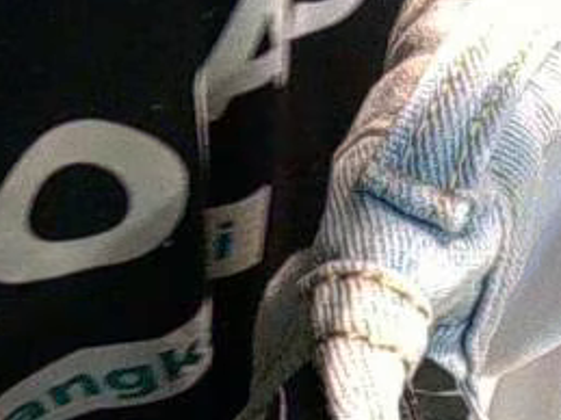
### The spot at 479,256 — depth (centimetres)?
About 9.6 centimetres

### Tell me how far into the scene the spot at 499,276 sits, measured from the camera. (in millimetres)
About 101 millimetres

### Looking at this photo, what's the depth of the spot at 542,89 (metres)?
About 0.103 metres

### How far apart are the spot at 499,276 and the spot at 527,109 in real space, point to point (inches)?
About 0.8 inches

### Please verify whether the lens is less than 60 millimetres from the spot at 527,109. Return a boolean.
False

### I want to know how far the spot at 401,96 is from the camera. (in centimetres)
About 9.5 centimetres

